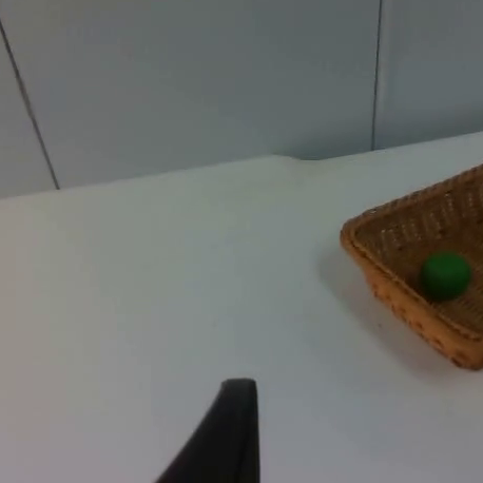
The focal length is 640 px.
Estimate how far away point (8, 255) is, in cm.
69.1
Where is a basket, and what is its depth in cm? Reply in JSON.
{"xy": [406, 303], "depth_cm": 53.2}
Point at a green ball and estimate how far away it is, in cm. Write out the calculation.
Location: (444, 273)
Opposite edges: (420, 277), (470, 277)
Size in the image = 470 - 420 = 50 px
Physical size ≈ 4.3 cm
Depth = focal length · physical size / size in the image = 640 · 4.3 / 50 = 55.0 cm
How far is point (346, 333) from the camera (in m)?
0.59
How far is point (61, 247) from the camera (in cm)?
69.8
